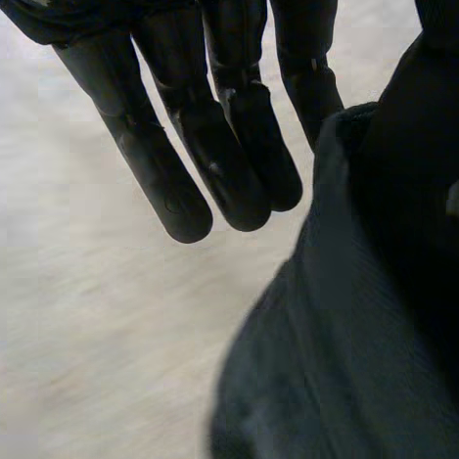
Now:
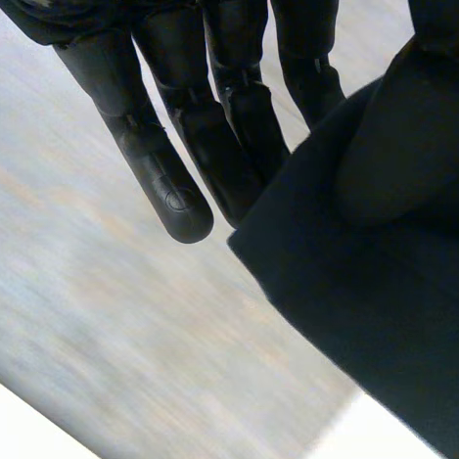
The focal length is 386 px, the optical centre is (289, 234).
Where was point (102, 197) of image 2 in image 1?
[10, 368]
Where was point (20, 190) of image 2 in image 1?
out of view
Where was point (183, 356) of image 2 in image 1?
out of view
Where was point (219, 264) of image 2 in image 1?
[117, 452]
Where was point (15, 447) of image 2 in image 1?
out of view
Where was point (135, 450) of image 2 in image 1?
out of view
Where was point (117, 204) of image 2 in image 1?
[25, 376]
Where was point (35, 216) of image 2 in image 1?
out of view
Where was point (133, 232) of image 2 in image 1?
[33, 409]
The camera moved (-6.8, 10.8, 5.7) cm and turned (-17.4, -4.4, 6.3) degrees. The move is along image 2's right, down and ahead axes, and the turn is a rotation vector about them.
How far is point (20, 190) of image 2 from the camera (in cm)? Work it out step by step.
In image 1: out of view, so can't triangulate
Depth ~ 54.2 cm
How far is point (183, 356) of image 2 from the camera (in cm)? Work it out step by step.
In image 1: out of view, so can't triangulate
Depth ~ 56.3 cm
